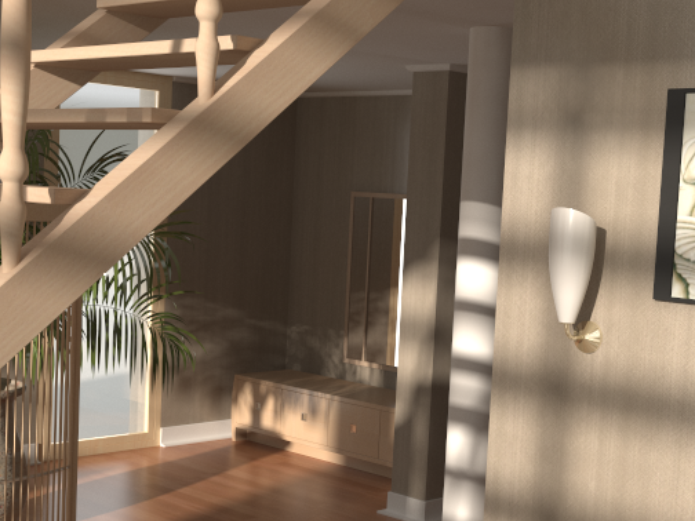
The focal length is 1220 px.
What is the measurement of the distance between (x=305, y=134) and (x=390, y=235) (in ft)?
3.61

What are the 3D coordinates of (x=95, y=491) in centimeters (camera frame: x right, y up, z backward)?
(-139, -128, -682)

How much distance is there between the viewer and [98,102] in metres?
7.60

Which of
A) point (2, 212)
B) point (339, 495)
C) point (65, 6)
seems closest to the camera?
point (2, 212)

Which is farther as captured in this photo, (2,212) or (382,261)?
(382,261)

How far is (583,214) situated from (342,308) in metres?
5.60

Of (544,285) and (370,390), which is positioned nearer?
(544,285)

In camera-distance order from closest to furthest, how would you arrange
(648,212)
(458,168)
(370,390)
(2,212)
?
(2,212) → (648,212) → (458,168) → (370,390)

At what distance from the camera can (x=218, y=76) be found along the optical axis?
7750 millimetres

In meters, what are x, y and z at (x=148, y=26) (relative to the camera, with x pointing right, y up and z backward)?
(-0.55, 0.65, -3.48)

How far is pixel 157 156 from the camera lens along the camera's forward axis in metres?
2.41

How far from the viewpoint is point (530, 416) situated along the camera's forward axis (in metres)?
3.10

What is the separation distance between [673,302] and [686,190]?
260mm

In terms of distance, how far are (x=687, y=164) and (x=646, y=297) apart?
326 mm

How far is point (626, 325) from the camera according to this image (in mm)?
2896

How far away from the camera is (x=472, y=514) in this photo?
4928 mm

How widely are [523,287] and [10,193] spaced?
1394 mm

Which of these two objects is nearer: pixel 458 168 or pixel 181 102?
pixel 458 168

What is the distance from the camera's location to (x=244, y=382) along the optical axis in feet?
27.0

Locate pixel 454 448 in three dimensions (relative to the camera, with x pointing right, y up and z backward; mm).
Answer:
(436, -768, -4945)

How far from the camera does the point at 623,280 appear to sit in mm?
2902

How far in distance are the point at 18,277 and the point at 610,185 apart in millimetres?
1427

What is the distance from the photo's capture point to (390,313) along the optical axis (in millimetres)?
8042
